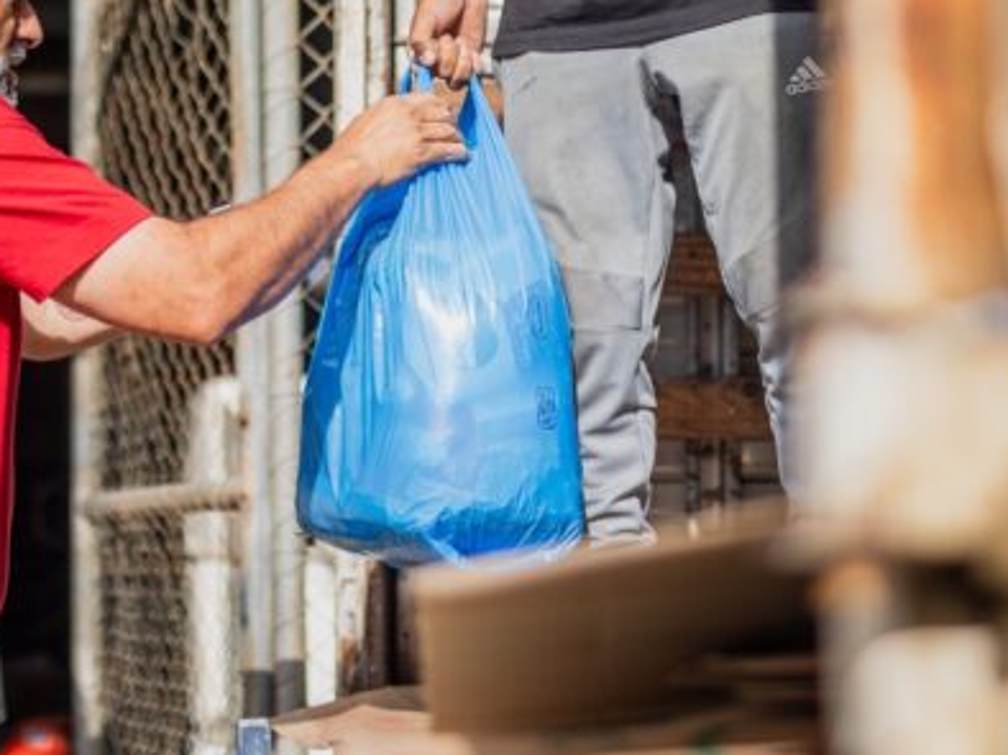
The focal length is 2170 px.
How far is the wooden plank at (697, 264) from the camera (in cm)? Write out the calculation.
Endpoints: (693, 231), (693, 296)
Physical size ≈ 11.8 cm
Size in the image = 296 − 231 = 65 px
Depth = focal length × physical size ÷ size in the image = 2170 × 11.8 ÷ 65 = 393.9 cm
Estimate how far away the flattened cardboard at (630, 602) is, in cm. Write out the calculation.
Endpoints: (418, 665), (807, 587)
Physical size ≈ 32.1 cm
Size in the image = √((807 − 418)² + (665 − 587)²) = 397 px
Depth = focal length × physical size ÷ size in the image = 2170 × 32.1 ÷ 397 = 175.5 cm
